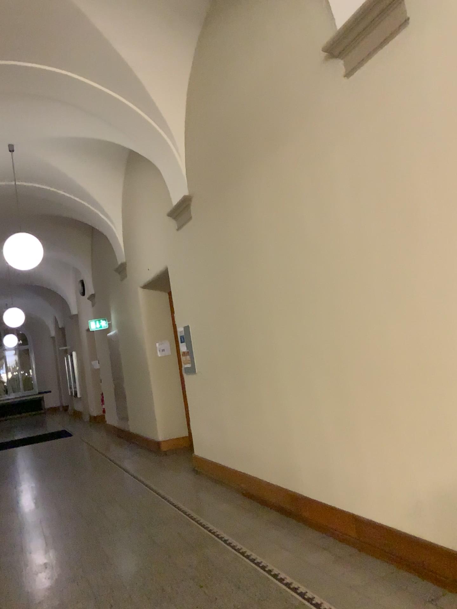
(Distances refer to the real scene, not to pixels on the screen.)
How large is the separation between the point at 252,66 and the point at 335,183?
1535mm

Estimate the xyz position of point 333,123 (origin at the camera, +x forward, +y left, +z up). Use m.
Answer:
(3.30, -0.69, 1.14)

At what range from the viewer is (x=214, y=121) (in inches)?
195

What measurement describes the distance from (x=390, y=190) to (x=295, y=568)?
2.44 metres

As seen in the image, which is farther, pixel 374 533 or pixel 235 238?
pixel 235 238

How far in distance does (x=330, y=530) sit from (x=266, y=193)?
2.64 meters

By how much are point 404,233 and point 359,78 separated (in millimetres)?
1000

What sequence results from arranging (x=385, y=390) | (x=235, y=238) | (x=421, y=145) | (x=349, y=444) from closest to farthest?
(x=421, y=145) → (x=385, y=390) → (x=349, y=444) → (x=235, y=238)

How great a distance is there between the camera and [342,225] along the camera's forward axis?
3316 mm

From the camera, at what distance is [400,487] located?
3049 mm

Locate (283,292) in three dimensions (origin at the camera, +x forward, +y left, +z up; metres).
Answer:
(4.07, -0.45, 0.04)

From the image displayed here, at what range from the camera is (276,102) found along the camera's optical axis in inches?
153

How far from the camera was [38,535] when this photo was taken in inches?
181

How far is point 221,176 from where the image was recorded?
193 inches

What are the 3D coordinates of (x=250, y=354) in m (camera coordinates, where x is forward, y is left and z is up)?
(4.71, -0.21, -0.53)

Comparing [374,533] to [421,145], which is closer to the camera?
[421,145]

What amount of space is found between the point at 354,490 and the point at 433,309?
1495mm

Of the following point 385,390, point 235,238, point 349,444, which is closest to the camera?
point 385,390

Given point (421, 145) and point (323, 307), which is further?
point (323, 307)

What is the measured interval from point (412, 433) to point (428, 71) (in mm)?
1965

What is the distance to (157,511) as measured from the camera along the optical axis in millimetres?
4832

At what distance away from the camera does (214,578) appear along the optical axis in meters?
3.32

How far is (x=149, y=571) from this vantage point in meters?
3.57
